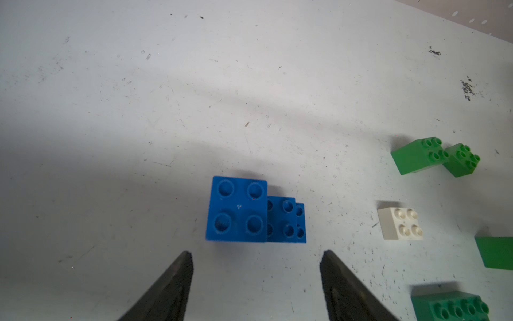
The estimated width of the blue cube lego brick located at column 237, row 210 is 3.0 cm.
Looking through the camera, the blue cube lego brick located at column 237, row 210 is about 9.4 cm away.
